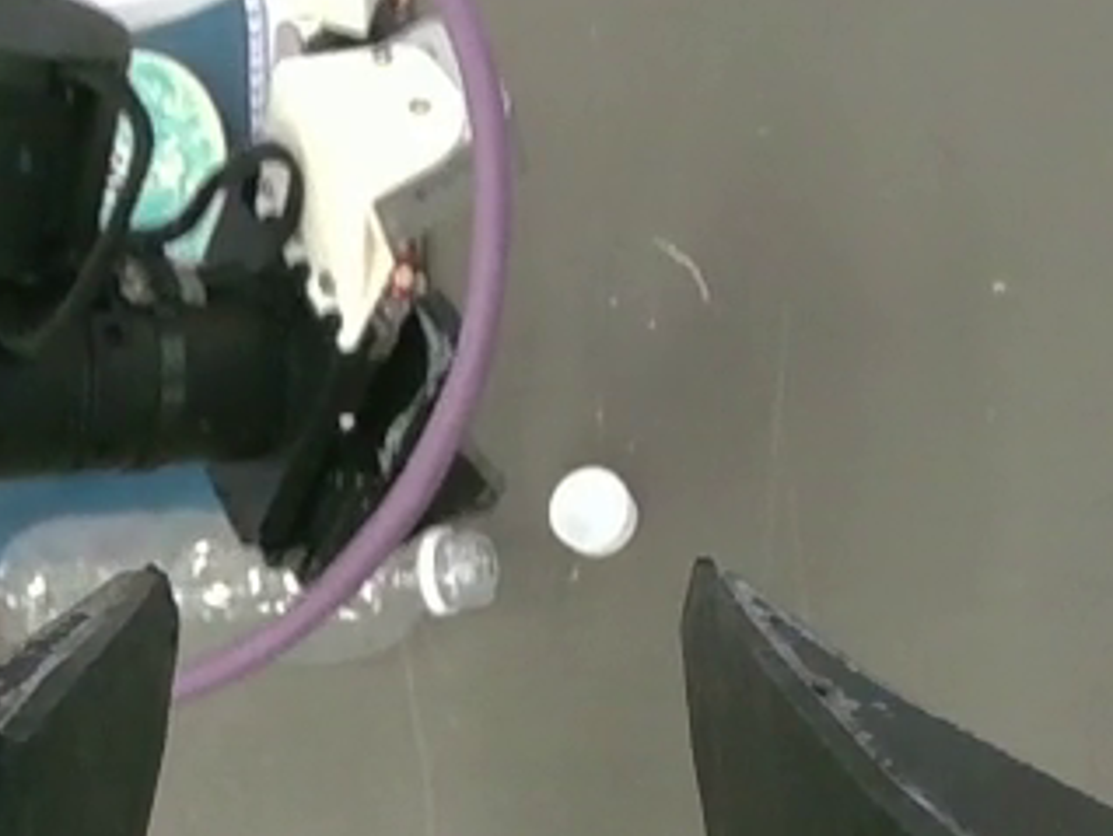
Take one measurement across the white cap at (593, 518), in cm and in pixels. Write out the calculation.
Actual size ~ 3.4 cm
Opposite edges: (593, 466), (593, 557)
Size in pixels = 557 - 466 = 91 px
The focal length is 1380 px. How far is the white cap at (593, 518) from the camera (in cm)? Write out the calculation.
Distance from the camera = focal length * actual size / size in pixels = 1380 * 3.4 / 91 = 51.6 cm
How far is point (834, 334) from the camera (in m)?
0.516
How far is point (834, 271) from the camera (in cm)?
52.7
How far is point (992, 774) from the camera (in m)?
0.091
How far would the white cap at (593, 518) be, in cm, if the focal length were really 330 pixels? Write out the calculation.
Distance from the camera = focal length * actual size / size in pixels = 330 * 3.4 / 91 = 12.3 cm
